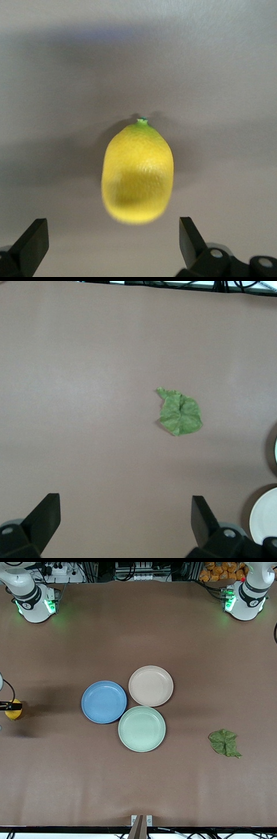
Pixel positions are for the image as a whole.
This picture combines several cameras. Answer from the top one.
the lemon at (x=137, y=172) camera depth: 16.4 cm
pixel (x=88, y=155) depth (from camera): 22.4 cm
estimated depth of pixel (x=193, y=67): 18.2 cm
pixel (x=193, y=67) → the lemon at (x=137, y=172) length: 9.6 cm
proximity winner pixel (x=130, y=188) vs pixel (x=149, y=116): pixel (x=130, y=188)
pixel (x=235, y=251) range from camera: 28.7 cm
pixel (x=113, y=71) depth from viewpoint: 18.5 cm
